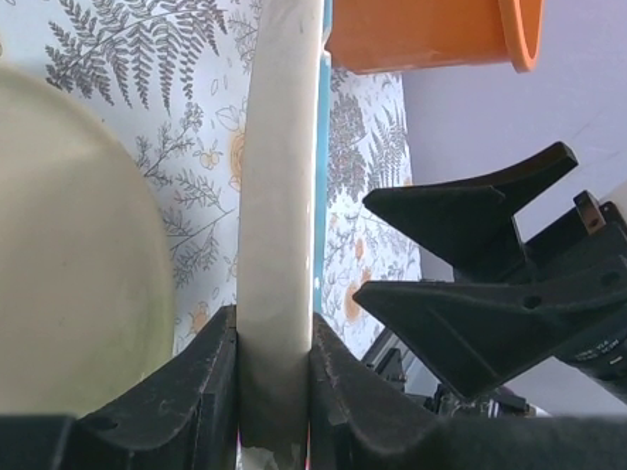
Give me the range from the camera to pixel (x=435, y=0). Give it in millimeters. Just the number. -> 386
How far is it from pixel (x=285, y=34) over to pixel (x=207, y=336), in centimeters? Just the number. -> 6.7
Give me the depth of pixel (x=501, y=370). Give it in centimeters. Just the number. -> 27.4
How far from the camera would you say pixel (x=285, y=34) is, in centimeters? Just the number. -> 12.1
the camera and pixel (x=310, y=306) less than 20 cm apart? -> yes
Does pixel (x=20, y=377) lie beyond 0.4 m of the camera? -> no
